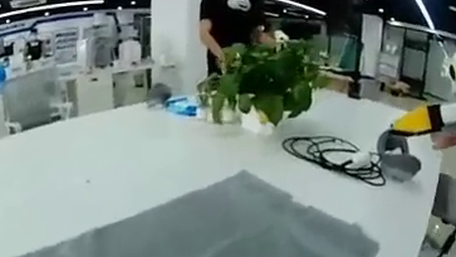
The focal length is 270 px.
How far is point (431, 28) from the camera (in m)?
3.99
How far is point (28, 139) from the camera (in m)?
0.77
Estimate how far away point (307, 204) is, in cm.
50.2
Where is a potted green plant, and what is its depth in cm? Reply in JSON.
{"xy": [269, 82], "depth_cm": 71.3}
